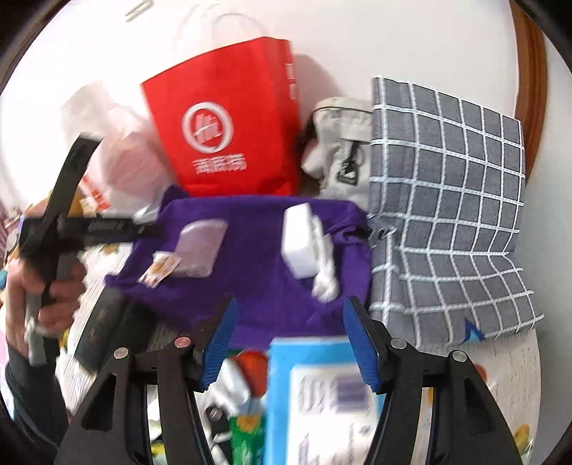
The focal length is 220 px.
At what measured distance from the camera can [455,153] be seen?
0.195 meters

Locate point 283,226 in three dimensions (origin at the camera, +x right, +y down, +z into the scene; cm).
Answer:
(-1.1, -2.5, 32.7)

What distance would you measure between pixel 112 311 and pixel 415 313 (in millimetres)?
337

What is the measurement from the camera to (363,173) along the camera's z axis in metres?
0.281

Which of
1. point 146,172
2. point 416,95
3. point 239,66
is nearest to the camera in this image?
point 416,95

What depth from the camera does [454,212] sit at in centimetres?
22.2

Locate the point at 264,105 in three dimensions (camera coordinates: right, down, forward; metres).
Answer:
(-0.035, -0.181, 0.248)

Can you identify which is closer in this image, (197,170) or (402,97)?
(402,97)

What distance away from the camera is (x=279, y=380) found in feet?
0.461

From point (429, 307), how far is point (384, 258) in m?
0.075

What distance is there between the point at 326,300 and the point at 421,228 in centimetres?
15.0

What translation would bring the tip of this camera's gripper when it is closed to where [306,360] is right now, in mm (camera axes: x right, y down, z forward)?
(11, 51, 19)

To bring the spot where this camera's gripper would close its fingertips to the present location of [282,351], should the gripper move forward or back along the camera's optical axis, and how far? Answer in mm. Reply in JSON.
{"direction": "forward", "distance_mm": 27}

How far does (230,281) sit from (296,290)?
0.087 m

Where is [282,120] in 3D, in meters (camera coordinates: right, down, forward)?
(-0.012, -0.172, 0.274)

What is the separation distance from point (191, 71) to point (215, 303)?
0.321m

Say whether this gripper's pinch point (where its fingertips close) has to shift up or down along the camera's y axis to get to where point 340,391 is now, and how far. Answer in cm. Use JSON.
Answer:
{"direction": "down", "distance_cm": 6.9}

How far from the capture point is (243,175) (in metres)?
0.334

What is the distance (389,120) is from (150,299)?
0.355m

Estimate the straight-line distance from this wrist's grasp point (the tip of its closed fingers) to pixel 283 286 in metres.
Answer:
0.128

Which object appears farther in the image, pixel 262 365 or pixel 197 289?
pixel 197 289

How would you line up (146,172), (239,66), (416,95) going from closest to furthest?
(416,95) < (239,66) < (146,172)

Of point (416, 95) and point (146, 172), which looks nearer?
point (416, 95)

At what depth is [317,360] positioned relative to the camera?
14.7 cm

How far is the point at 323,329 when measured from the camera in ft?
0.603

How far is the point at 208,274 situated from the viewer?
0.930 ft

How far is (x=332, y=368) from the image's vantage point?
142mm
